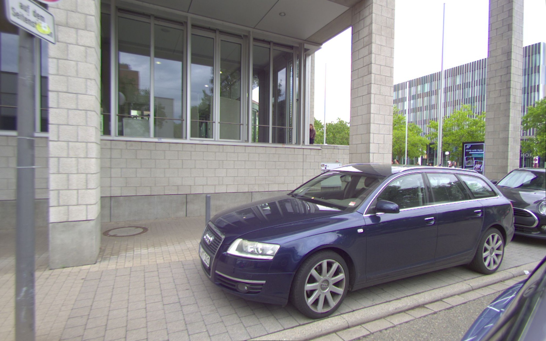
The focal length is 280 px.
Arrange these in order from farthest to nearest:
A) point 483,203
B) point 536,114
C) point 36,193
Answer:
point 536,114, point 483,203, point 36,193

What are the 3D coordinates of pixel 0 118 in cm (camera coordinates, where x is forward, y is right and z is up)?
(616, -586, 102)

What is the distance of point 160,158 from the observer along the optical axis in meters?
6.56

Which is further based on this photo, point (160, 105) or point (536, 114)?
point (536, 114)

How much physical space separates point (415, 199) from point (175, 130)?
21.2 ft

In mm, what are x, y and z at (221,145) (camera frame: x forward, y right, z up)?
(7173, -1213, 528)

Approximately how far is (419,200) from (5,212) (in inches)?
284

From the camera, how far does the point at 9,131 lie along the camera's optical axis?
17.6 feet

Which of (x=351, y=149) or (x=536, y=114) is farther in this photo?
(x=536, y=114)

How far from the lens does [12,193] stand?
17.8 ft

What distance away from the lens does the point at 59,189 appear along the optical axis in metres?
3.60

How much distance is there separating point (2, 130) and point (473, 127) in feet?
160

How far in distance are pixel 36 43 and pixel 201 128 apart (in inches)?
220

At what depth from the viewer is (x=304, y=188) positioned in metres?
4.41

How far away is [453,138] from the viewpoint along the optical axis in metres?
41.3

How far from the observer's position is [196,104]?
8.08 m

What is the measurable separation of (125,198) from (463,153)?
51.3 ft

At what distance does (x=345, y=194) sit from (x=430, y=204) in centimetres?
128

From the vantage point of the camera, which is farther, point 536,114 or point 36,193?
point 536,114

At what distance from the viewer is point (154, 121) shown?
688 cm

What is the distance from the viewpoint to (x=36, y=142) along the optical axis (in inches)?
80.1

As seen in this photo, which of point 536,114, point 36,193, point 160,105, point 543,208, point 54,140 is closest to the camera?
point 36,193

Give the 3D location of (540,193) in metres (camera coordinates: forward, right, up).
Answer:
(5.59, 5.37, -0.49)
